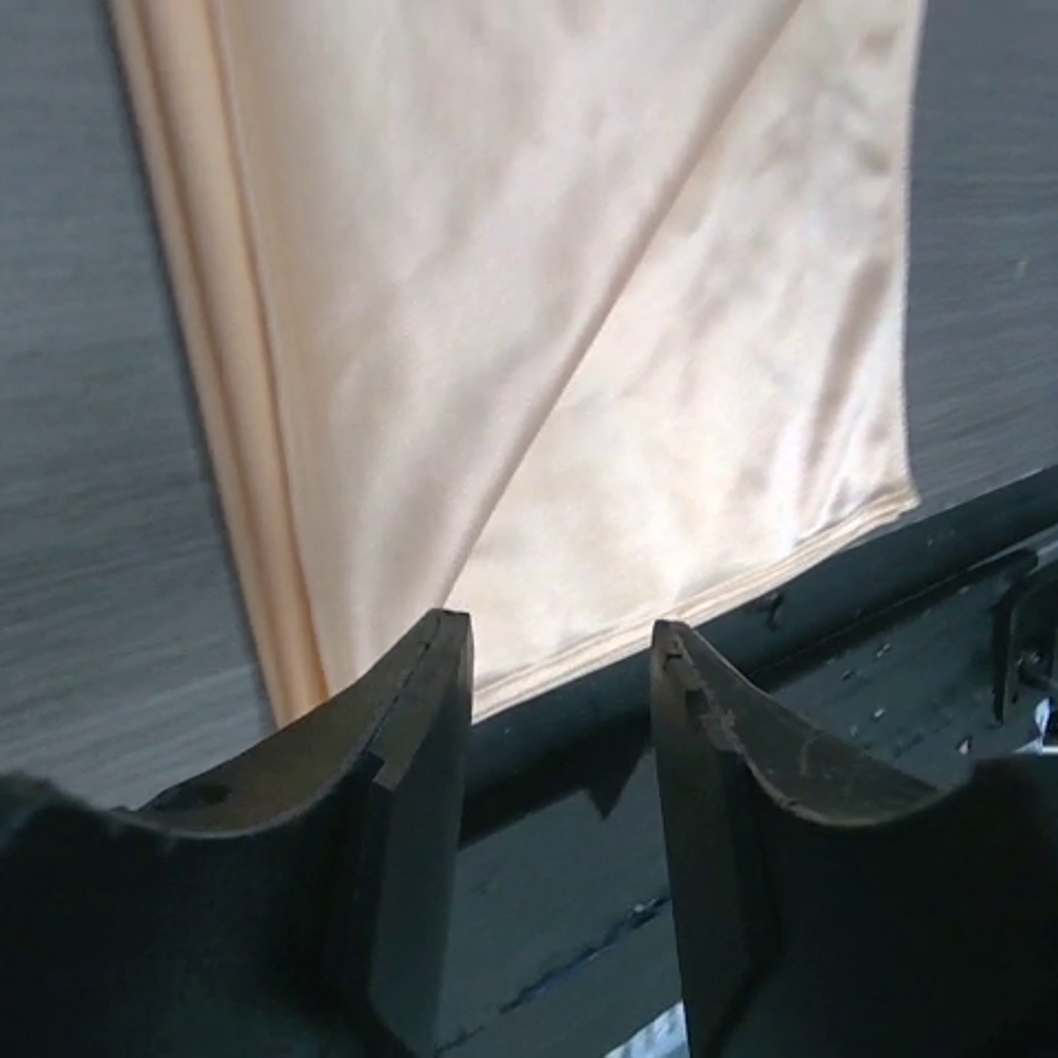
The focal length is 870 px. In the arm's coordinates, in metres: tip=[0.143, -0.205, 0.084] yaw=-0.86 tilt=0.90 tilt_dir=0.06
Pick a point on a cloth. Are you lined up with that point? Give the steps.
Cloth: at (538, 276)
Where the gripper would land if it went straight down: (375, 561)
Offset right in the picture ≈ 0.046 m
Offset up in the picture ≈ 0.067 m
Picture right, in the arm's axes = (cos(yaw), sin(yaw)) = (cos(-0.86), sin(-0.86)) = (0.652, -0.758)
Picture up, in the arm's axes = (-sin(yaw), cos(yaw)) = (0.758, 0.652)
Move = offset right × picture right + offset up × picture up = 0.046 × (0.652, -0.758) + 0.067 × (0.758, 0.652) = (0.081, 0.009) m
Goal = tip + move = (0.143, -0.205) + (0.081, 0.009) = (0.224, -0.196) m
Length of the move = √(0.081² + 0.009²) = 0.081 m
Lined up (within 0.02 m)? 0.081 ≥ 0.02, so no
